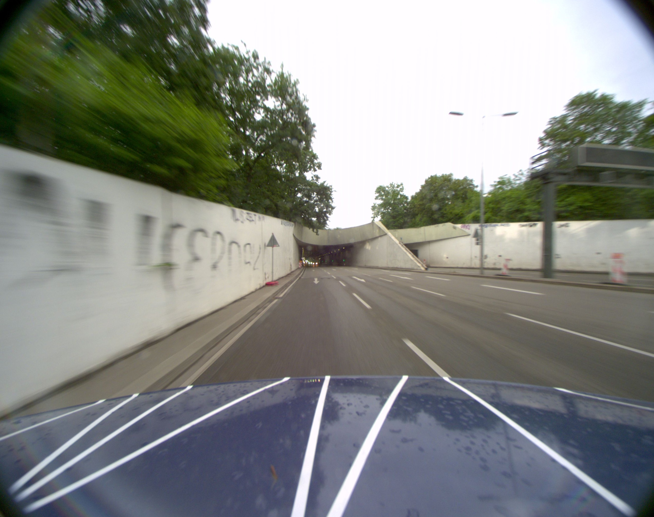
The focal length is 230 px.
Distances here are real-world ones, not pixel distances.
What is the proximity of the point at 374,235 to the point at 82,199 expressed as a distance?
37197 millimetres

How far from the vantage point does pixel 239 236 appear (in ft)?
28.6

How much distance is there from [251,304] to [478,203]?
134ft

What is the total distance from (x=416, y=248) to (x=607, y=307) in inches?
1818

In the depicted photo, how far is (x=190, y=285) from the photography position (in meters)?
5.31

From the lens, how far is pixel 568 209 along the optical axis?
23.8 meters

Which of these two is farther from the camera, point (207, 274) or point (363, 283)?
point (363, 283)

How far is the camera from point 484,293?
9.68 meters

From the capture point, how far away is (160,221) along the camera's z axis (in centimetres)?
435

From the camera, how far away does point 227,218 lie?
751cm

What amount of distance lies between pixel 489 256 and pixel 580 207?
1044 centimetres

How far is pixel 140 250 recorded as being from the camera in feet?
12.6

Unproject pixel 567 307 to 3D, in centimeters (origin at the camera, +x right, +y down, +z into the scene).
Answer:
(715, 138, 687)

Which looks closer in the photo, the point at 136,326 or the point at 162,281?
the point at 136,326

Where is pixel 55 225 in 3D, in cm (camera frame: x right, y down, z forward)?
(-314, -41, 264)

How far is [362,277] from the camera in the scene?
67.4 ft

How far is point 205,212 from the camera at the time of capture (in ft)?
19.9

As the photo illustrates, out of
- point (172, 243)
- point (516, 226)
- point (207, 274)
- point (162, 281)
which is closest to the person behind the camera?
point (162, 281)

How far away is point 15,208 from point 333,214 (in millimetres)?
35794

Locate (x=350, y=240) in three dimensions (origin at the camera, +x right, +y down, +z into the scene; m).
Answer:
(4.75, -4.37, 48.43)

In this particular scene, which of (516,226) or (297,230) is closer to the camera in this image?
(516,226)

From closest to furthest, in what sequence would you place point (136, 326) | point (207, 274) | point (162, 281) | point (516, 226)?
point (136, 326) → point (162, 281) → point (207, 274) → point (516, 226)

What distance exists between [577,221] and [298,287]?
1219 inches
